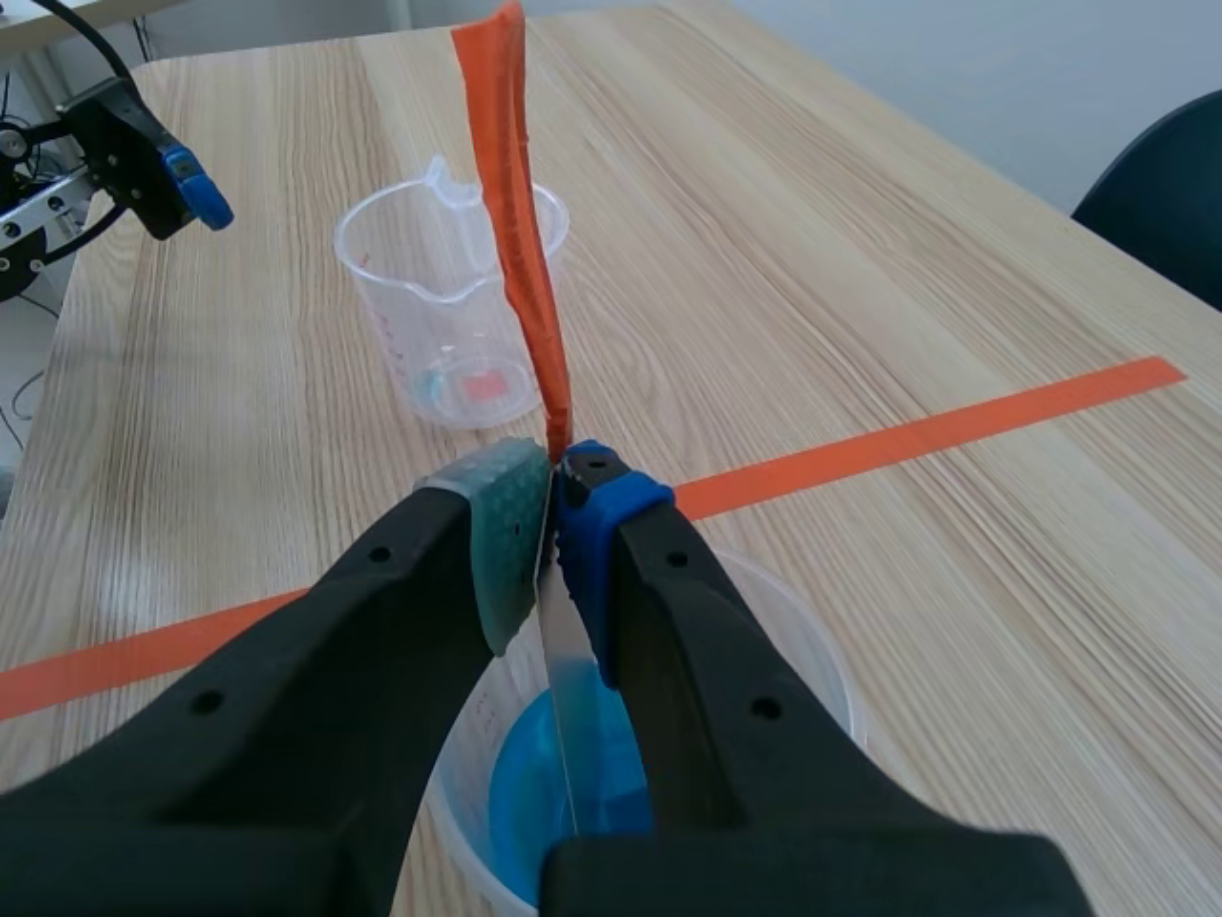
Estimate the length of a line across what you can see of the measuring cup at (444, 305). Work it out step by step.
Actual size: about 11.3 cm
Endpoints: (393, 187), (497, 425)
Size in the image = sqrt((497 - 393)^2 + (425 - 187)^2) = 260 px
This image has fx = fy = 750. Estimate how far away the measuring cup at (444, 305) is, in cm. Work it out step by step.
Distance from the camera = focal length * actual size / size in the image = 750 * 11.3 / 260 = 32.6 cm
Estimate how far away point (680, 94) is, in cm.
62.1
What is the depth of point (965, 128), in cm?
88.1
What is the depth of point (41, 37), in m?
0.784
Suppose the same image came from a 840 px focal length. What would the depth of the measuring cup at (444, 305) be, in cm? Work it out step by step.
Distance from the camera = focal length * actual size / size in the image = 840 * 11.3 / 260 = 36.5 cm
